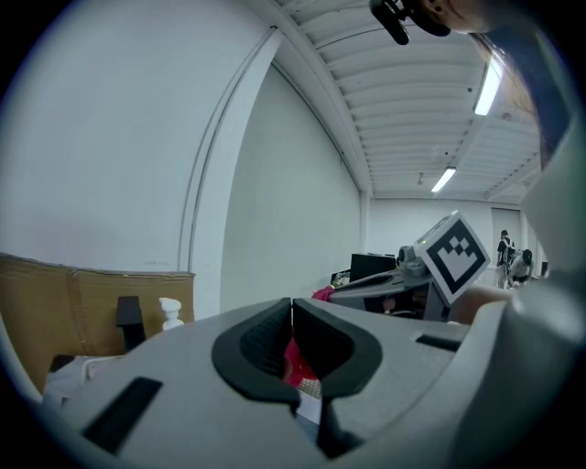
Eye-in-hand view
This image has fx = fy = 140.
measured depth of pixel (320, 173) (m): 1.506
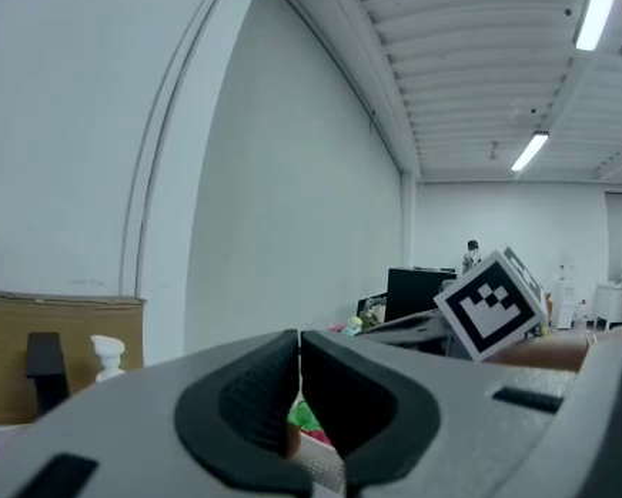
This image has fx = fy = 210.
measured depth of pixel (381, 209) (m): 2.683
